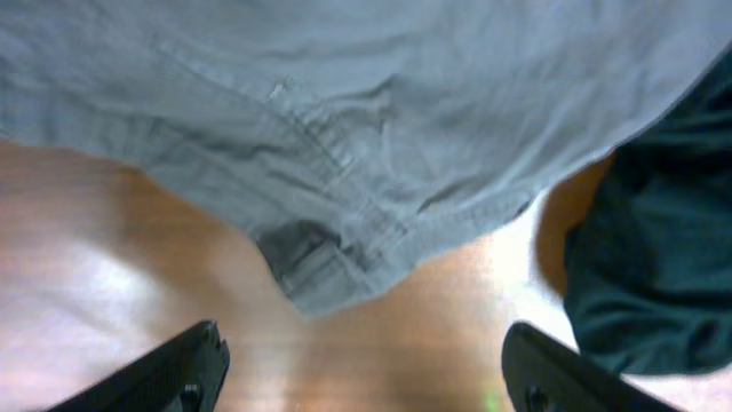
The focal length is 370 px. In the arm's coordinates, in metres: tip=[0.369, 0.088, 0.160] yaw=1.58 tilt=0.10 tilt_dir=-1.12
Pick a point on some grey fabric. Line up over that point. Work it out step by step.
Grey fabric: at (361, 124)
Spot straight below the gripper: (386, 141)
Offset right in the image ≈ -0.017 m
Offset up in the image ≈ 0.011 m
Image right, in the arm's axes = (cos(yaw), sin(yaw)) = (cos(1.58), sin(1.58)) = (-0.009, 1.000)
Image up, in the arm's axes = (-sin(yaw), cos(yaw)) = (-1.000, -0.009)
Move = offset right · image right + offset up · image up = -0.017 · (-0.009, 1.000) + 0.011 · (-1.000, -0.009) = (-0.011, -0.017) m
Goal = tip + move = (0.369, 0.088) + (-0.011, -0.017) = (0.358, 0.071) m
Distance to move = √((-0.011)² + (-0.017)²) = 0.02025 m
Already lined up (within 0.02 m)? 0.02025 ≥ 0.02, so no
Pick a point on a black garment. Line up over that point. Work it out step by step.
Black garment: at (649, 246)
Spot straight below the gripper: (386, 141)
Offset right in the image ≈ 0.157 m
Offset up in the image ≈ -0.043 m
Image right, in the arm's axes = (cos(yaw), sin(yaw)) = (cos(1.58), sin(1.58)) = (-0.009, 1.000)
Image up, in the arm's axes = (-sin(yaw), cos(yaw)) = (-1.000, -0.009)
Move = offset right · image right + offset up · image up = 0.157 · (-0.009, 1.000) + (-0.043) · (-1.000, -0.009) = (0.042, 0.157) m
Goal = tip + move = (0.369, 0.088) + (0.042, 0.157) = (0.411, 0.245) m
Distance to move = √(0.042² + 0.157²) = 0.163 m
Already lined up (within 0.02 m)? 0.163 ≥ 0.02, so no
